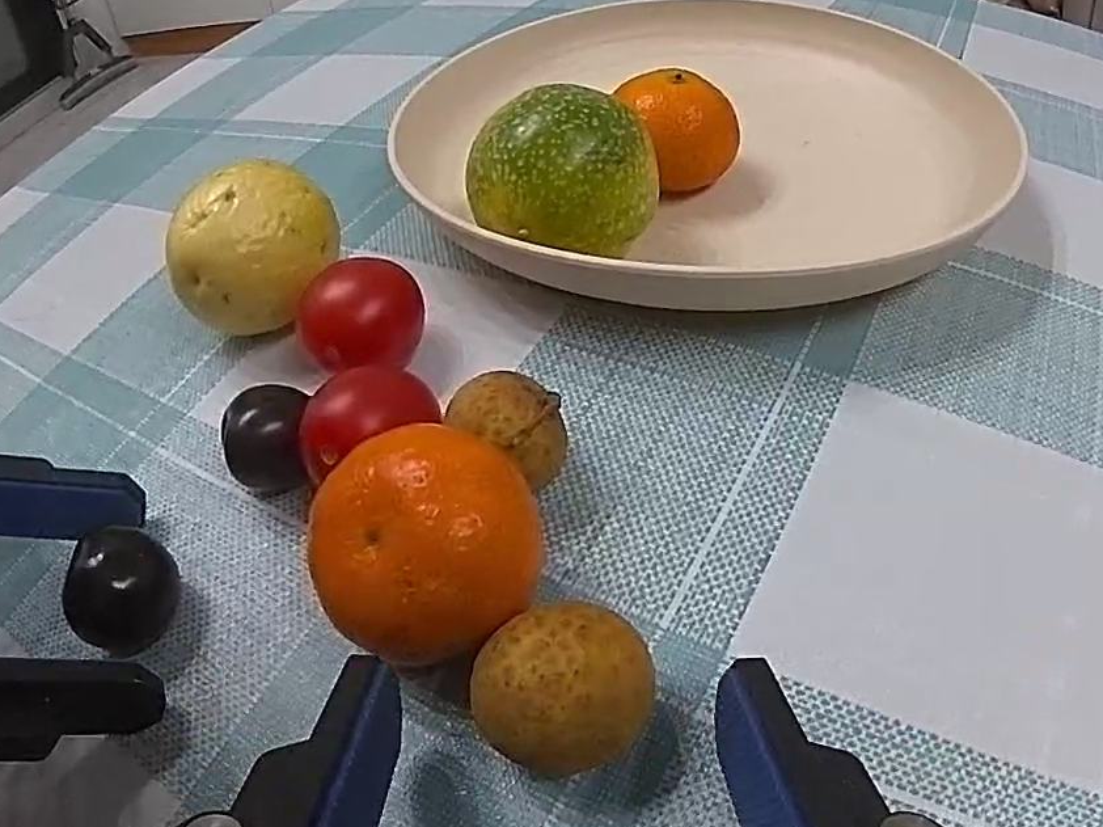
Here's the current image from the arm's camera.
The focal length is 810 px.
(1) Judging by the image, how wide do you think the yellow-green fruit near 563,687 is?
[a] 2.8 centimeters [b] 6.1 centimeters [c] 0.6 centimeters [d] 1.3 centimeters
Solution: [a]
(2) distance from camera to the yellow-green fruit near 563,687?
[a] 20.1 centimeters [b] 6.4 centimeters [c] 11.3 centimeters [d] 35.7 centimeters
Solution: [c]
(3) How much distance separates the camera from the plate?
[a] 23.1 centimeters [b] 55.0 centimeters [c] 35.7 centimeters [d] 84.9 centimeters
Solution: [a]
